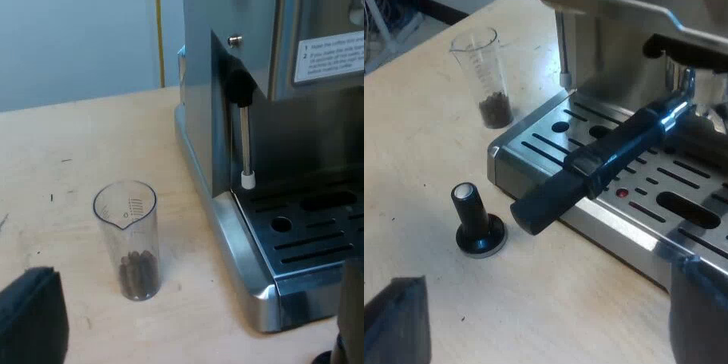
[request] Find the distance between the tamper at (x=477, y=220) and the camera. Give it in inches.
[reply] 18.0 inches
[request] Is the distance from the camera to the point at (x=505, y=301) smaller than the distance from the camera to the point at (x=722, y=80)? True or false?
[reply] false
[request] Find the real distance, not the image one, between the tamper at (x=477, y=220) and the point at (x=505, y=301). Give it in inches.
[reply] 3.1 inches
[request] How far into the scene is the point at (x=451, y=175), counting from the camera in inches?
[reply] 22.3 inches
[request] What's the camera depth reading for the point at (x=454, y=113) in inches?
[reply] 25.8 inches
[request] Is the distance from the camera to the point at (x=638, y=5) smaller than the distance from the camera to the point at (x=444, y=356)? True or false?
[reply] true
